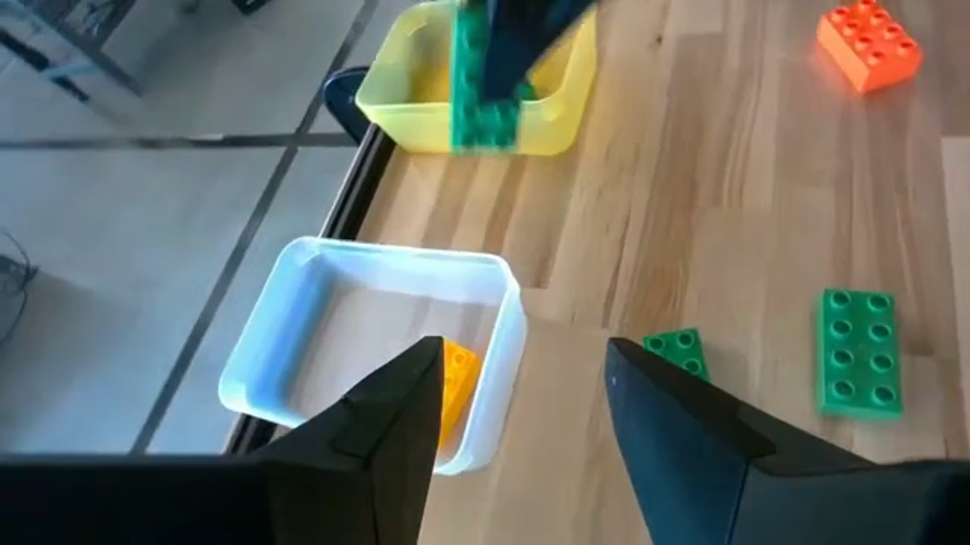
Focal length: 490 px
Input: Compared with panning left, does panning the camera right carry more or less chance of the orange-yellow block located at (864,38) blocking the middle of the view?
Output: more
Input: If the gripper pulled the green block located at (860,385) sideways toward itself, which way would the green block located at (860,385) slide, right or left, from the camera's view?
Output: left
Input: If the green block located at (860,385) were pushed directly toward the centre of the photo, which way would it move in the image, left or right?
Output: left
